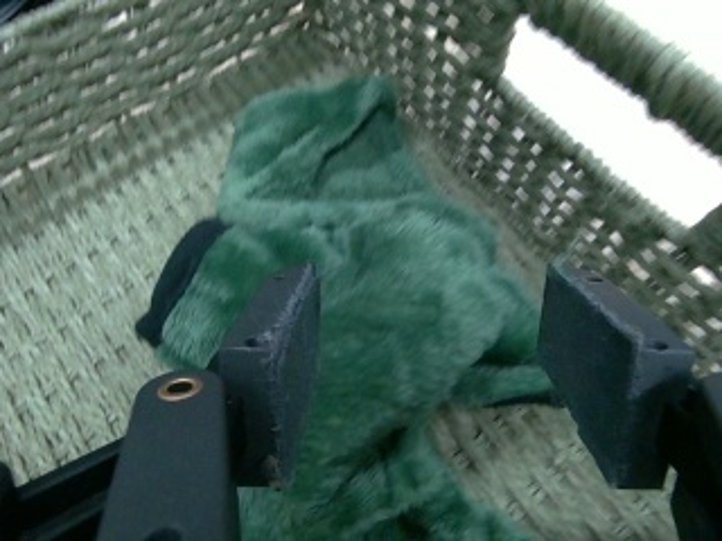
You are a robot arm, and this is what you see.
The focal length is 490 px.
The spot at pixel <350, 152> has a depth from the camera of 22.3 cm.
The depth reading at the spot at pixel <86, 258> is 23.9 cm.
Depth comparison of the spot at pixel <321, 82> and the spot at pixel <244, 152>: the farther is the spot at pixel <321, 82>.
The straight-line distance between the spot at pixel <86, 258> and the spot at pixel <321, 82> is 14.9 cm.
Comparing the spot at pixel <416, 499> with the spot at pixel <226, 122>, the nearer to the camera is the spot at pixel <416, 499>.
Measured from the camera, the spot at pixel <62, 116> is 24.8 cm away.
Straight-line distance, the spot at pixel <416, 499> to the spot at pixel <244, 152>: 15.8 cm.
